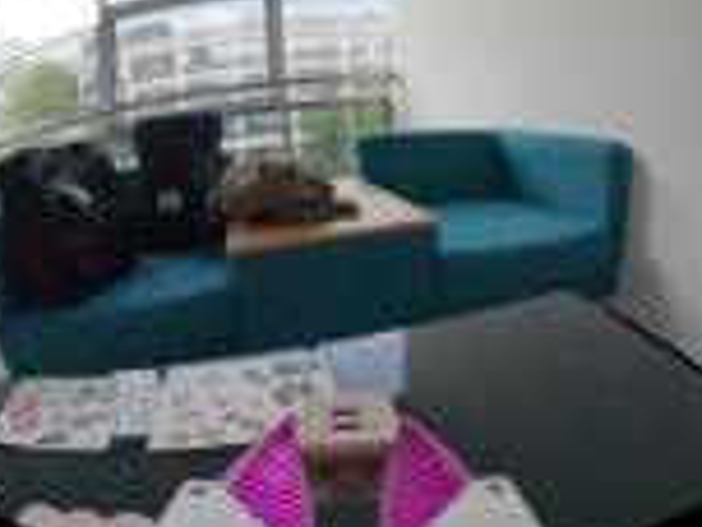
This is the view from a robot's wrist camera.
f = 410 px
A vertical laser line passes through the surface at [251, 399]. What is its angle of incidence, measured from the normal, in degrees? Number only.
1
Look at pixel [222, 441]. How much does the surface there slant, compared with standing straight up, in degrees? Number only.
90
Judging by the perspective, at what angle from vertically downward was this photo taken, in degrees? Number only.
70
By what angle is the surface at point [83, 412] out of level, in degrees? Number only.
0
